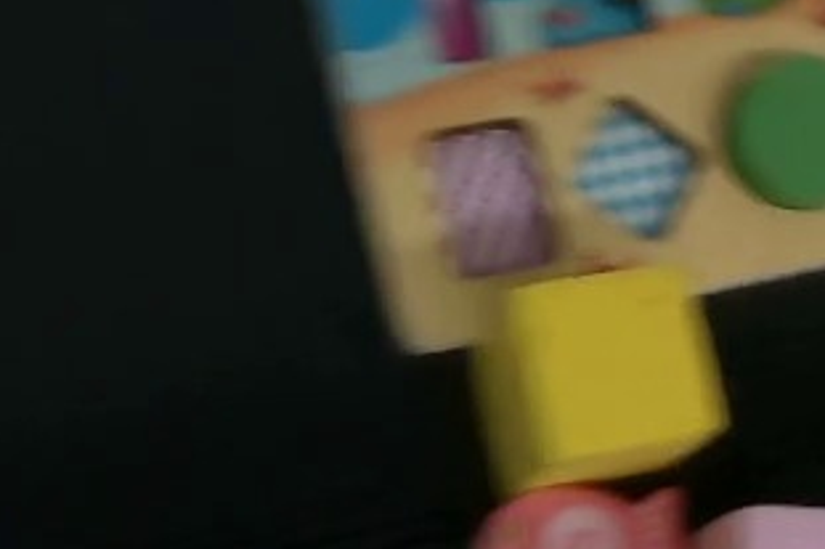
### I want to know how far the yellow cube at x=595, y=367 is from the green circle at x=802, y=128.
3.1 inches

